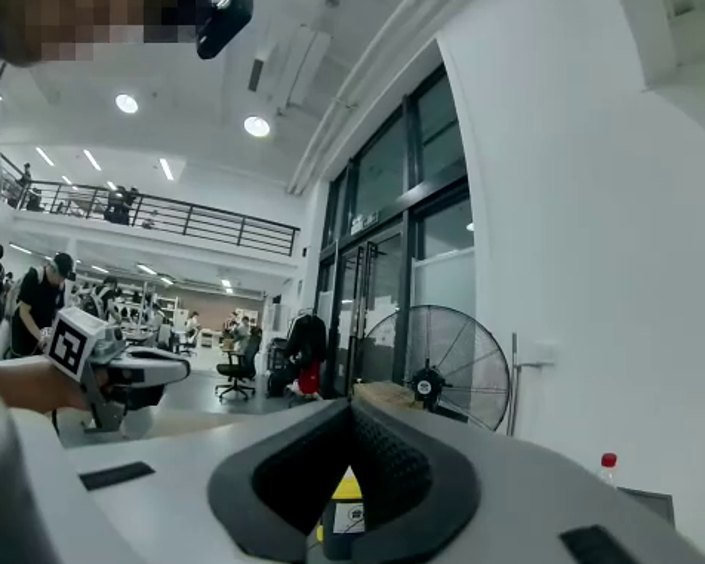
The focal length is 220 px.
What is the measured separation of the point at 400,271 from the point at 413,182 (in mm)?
1027

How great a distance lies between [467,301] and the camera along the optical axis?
1539 millimetres

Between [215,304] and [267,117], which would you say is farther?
[215,304]

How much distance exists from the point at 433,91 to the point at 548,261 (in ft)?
9.34

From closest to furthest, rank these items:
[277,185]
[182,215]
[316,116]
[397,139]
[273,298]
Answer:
[397,139] < [316,116] < [182,215] < [277,185] < [273,298]

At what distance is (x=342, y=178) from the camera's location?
4759 mm

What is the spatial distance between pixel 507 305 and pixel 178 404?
12.450 ft

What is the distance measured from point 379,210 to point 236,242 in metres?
4.02

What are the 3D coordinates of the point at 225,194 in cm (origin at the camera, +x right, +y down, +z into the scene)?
(-319.9, -224.0, 509.3)

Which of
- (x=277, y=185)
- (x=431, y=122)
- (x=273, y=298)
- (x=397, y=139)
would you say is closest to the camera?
(x=431, y=122)

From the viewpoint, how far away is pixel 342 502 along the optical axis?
0.76 meters

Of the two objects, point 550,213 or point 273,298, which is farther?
point 273,298

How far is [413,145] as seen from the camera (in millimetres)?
2485

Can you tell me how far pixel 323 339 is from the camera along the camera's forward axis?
341.1 cm

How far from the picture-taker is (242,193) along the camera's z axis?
17.406ft

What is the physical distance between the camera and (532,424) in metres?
0.72

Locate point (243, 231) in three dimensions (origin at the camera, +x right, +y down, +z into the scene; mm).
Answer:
(-2644, -1244, 5116)

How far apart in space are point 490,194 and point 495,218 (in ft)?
0.51

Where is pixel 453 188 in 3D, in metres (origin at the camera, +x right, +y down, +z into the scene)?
(0.860, -0.804, 1.749)

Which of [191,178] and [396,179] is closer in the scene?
[396,179]

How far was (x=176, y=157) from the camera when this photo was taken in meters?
4.51

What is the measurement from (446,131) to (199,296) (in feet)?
23.55

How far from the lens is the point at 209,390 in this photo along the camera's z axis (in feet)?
10.49
